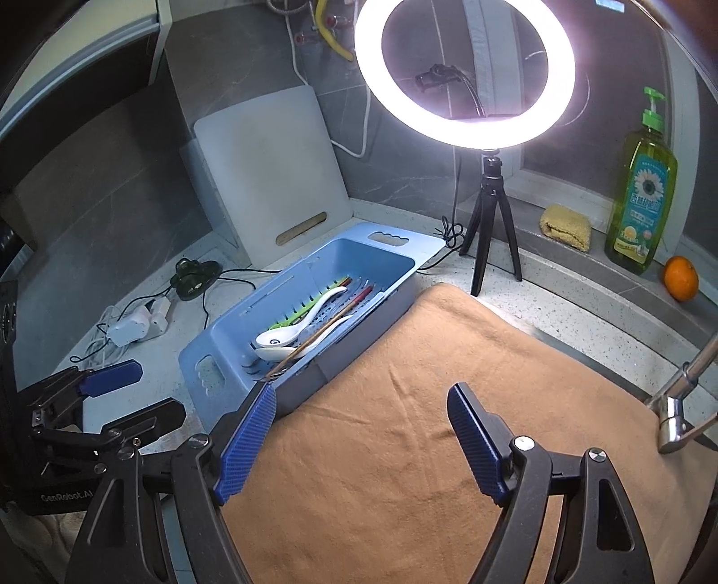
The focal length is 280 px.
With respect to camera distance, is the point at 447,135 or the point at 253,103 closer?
the point at 447,135

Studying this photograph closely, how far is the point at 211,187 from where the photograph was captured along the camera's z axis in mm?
464

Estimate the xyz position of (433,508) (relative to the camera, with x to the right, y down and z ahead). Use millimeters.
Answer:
(63, 170, 192)

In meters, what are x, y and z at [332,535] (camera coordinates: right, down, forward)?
(-0.025, 0.196, 0.186)

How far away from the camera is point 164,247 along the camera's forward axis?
24.82 inches

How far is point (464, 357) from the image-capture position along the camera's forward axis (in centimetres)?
29.5

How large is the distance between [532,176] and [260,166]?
0.538 m

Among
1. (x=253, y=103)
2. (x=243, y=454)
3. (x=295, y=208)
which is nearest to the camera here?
(x=243, y=454)

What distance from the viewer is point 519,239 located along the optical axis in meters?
0.396

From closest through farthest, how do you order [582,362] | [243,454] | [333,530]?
[243,454]
[333,530]
[582,362]

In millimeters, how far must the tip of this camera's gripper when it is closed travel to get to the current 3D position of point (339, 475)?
155

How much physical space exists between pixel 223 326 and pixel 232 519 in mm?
261

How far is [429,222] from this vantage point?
51.5 cm

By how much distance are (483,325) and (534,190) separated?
1.056 ft

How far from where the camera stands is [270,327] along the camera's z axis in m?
0.419

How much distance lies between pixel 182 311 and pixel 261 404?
0.570m

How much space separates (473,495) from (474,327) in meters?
0.197

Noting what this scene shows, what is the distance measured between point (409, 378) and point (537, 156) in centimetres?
46.7

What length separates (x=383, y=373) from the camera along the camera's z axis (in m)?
0.301

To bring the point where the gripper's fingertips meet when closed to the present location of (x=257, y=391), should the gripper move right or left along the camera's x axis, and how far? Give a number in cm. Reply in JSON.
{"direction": "left", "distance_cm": 4.3}

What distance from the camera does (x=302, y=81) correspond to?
0.453 metres

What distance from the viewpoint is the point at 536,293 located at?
1.287 ft

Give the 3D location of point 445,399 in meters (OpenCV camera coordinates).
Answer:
(0.087, 0.089, 0.266)

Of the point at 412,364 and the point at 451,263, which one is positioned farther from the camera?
the point at 451,263

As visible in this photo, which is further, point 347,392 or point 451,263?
point 451,263

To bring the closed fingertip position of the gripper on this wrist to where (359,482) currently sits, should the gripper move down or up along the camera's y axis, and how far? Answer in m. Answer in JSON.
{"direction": "down", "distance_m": 0.120}

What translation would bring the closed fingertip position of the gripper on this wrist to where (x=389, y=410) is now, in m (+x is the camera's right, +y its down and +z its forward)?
(0.028, 0.064, 0.141)
